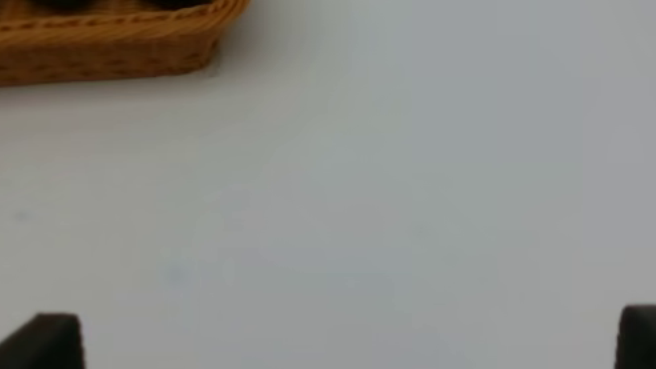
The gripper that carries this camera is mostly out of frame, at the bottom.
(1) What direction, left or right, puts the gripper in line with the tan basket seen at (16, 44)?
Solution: From the hand's current position, the tan basket is to the left.
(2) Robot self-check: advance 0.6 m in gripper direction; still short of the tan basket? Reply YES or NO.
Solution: NO
